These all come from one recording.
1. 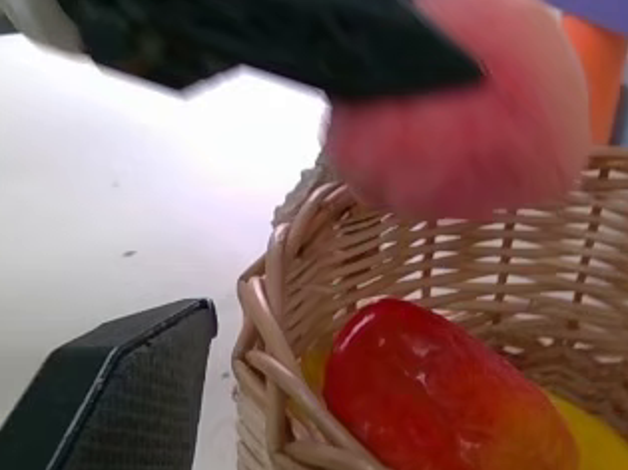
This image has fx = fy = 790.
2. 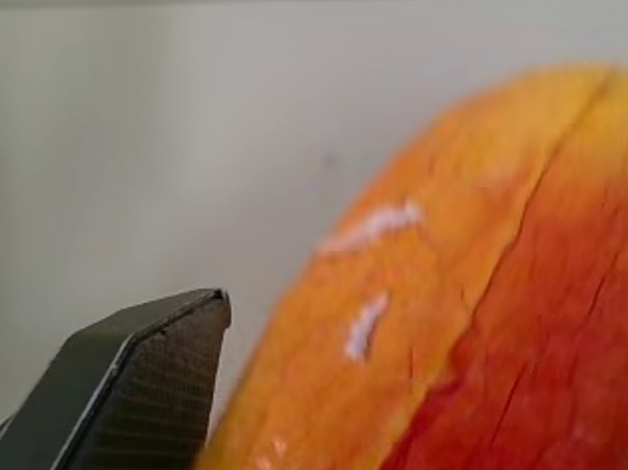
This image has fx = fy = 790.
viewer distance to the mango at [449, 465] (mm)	65
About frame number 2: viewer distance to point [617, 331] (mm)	77
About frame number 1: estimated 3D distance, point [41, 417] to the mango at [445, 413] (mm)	119
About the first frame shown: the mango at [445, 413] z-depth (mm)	174
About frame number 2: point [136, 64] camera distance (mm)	175
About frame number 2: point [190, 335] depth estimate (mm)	84
